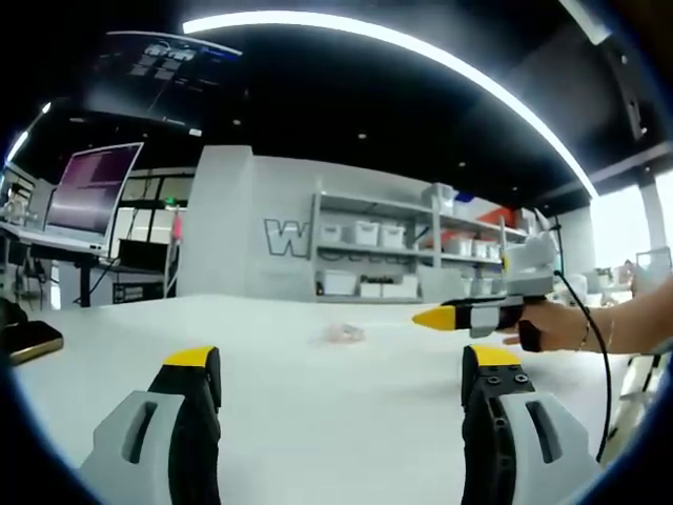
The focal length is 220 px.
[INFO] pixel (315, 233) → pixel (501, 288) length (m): 2.57
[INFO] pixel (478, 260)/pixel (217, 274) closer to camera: pixel (217, 274)
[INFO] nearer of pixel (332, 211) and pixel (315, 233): pixel (315, 233)
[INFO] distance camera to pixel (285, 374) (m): 0.24
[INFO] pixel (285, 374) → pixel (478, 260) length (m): 3.22
